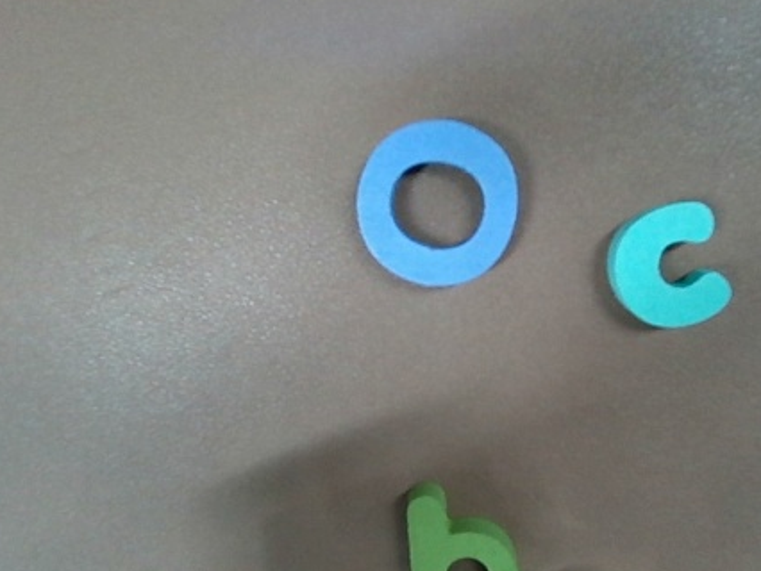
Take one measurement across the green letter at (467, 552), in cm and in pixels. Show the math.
True size ≈ 2.3 cm
Edges: (411, 558), (513, 548)
Apparent size = sqrt((513 - 411)^2 + (558 - 548)^2) = 102 px
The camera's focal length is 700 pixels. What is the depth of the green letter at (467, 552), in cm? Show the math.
Distance = focal length * true size / apparent size = 700 * 2.3 / 102 = 15.8 cm
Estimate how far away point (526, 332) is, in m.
0.151
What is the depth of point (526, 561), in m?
0.163
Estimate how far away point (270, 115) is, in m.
0.143
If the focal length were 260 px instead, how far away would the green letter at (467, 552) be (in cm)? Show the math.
Distance = focal length * true size / apparent size = 260 * 2.3 / 102 = 5.9 cm
